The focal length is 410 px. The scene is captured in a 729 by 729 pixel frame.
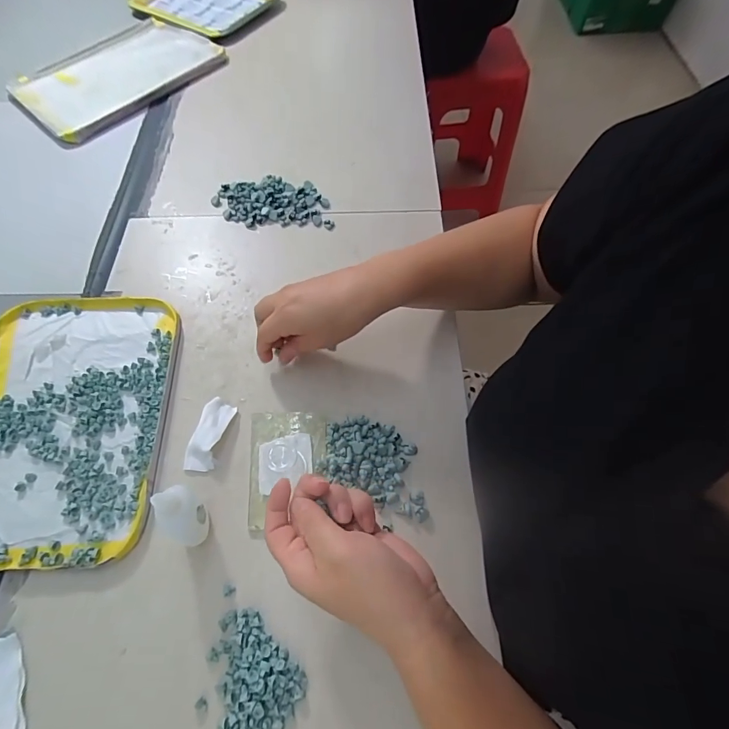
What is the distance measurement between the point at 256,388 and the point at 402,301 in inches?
6.56

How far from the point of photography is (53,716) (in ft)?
0.853

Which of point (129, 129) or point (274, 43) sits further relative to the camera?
point (274, 43)

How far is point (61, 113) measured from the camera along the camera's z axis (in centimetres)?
61.5

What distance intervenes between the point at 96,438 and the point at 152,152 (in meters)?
0.439

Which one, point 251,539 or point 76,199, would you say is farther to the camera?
point 76,199

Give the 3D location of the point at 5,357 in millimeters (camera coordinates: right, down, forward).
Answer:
(-383, -6, 400)

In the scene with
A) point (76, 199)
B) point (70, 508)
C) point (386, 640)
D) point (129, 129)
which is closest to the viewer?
point (386, 640)

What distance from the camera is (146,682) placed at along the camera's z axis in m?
0.276

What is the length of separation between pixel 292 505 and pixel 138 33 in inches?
35.72

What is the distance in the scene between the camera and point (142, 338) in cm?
42.6

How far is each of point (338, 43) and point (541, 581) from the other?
107.3cm

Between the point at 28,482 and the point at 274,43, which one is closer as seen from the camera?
the point at 28,482

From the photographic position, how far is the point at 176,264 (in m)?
0.485

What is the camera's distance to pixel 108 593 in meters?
0.306

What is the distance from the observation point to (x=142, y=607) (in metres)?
0.302

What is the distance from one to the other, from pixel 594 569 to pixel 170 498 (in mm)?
478

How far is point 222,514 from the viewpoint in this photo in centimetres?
34.1

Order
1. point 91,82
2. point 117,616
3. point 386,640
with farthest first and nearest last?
1. point 91,82
2. point 117,616
3. point 386,640

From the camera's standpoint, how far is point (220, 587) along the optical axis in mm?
310

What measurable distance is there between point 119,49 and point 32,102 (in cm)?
18.8

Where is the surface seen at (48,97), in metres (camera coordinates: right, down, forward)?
(-0.511, -0.424, 0.634)

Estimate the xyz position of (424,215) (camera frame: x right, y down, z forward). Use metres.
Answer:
(0.069, -0.182, 0.539)
